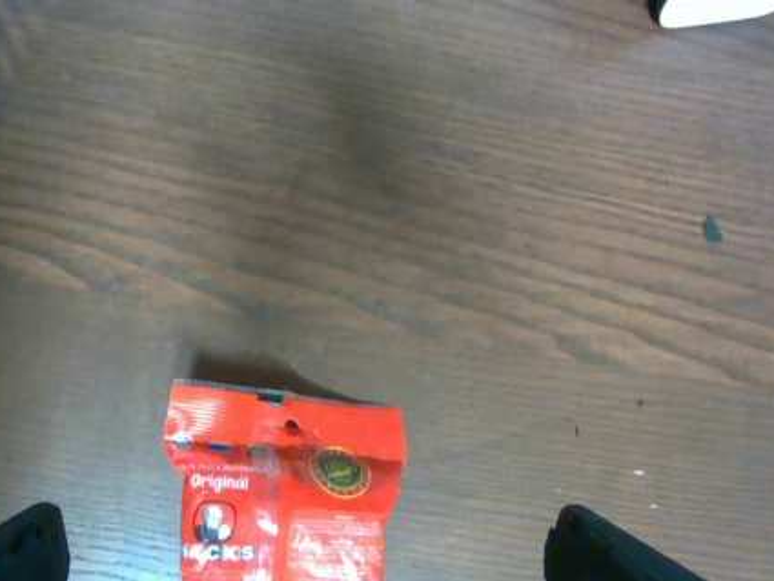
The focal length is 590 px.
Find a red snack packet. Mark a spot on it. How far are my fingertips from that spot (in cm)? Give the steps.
Where the fingertips would meet: pixel (296, 538), depth ~ 9.5 cm
Red snack packet: pixel (288, 461), depth ~ 25.6 cm
Ahead = object depth - fingertip depth = 25.6 - 9.5 = 16.1 cm
Right of the fingertips ~ -0.5 cm
Down from the fingertips ~ 2.4 cm
Straight-line distance = sqrt(ahead**2 + right**2 + down**2) = sqrt(16.1**2 + (-0.5)**2 + 2.4**2) = 16.3 cm
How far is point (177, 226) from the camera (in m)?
0.303
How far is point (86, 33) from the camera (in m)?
0.315
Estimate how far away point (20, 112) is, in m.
0.306
